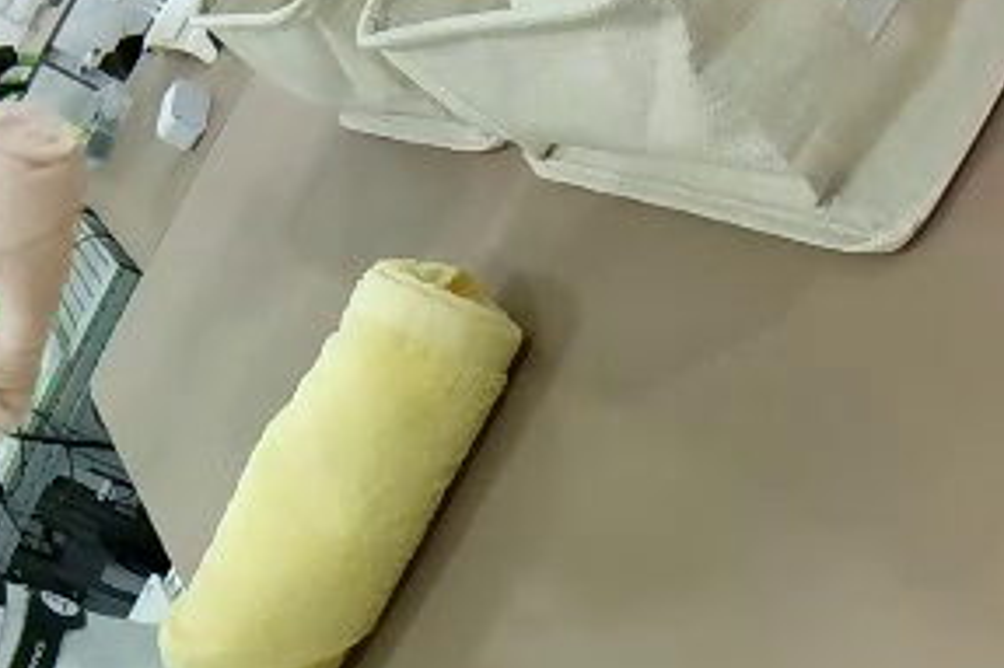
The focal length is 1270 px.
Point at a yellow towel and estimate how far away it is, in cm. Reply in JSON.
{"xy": [344, 484], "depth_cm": 54.1}
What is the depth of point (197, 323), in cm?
97.8
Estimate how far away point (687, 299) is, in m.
0.488
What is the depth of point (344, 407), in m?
0.543
